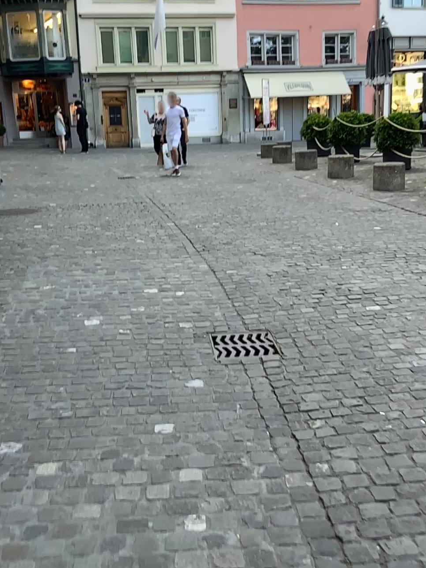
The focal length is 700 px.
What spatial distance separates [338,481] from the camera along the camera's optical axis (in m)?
2.54

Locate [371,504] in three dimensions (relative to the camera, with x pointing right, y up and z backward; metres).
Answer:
(0.53, -0.74, -2.38)

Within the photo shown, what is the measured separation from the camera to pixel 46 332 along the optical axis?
4.38 meters

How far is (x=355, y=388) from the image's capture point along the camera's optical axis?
11.1 ft

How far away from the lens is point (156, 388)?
11.4 feet

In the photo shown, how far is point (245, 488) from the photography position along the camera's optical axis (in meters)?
2.52

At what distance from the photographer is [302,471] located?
103 inches

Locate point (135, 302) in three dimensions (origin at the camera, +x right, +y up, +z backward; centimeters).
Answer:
(-54, -13, -498)

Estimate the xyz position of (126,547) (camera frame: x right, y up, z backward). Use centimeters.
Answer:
(-27, -81, -219)

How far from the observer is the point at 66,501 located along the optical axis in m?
2.47

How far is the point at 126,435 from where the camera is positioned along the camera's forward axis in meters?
2.97

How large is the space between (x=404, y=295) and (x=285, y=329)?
1043 mm

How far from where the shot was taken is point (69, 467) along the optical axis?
2701mm
